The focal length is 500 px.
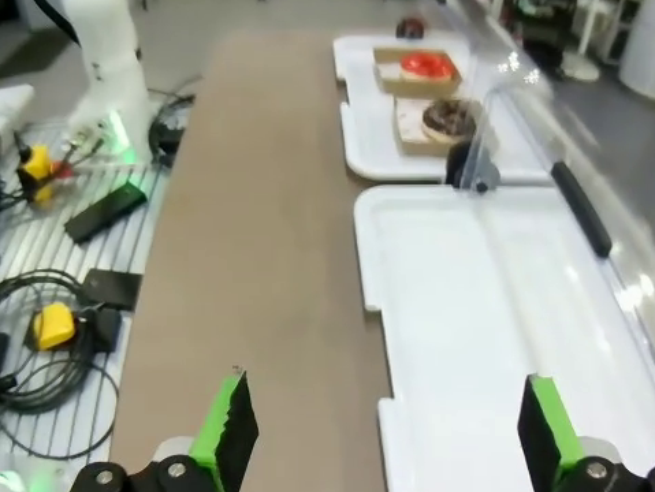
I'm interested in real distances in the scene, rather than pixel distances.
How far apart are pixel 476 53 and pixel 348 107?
0.243 m

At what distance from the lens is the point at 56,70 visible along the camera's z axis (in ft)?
9.549

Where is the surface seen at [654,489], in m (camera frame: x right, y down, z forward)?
(0.065, 0.049, 0.075)

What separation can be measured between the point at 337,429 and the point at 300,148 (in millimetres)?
420

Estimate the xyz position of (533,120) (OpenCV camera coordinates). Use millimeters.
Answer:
(191, -118, 424)

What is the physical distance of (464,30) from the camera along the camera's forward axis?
57.7 centimetres

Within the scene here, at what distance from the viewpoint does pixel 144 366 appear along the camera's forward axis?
0.456 metres

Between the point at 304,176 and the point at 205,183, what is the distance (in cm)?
13.3

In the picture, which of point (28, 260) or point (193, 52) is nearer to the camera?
point (28, 260)

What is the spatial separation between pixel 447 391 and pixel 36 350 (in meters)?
0.562

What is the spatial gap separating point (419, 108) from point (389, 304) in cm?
38.1

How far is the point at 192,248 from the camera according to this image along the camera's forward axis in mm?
567

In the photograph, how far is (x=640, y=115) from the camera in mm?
2572

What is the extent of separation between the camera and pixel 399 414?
1.331 ft

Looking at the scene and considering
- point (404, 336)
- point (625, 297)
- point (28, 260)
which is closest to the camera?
point (625, 297)

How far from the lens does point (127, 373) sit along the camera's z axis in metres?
0.448

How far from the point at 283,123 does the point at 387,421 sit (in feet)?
1.655

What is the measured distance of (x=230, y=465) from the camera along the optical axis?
0.357 ft

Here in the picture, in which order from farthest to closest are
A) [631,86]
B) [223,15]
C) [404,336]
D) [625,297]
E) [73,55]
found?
1. [223,15]
2. [73,55]
3. [631,86]
4. [404,336]
5. [625,297]

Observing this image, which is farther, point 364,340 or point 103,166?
point 103,166

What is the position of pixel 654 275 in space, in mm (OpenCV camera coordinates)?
(223, 20, 288)

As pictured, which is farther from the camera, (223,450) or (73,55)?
(73,55)

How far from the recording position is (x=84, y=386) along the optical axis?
59.4 cm
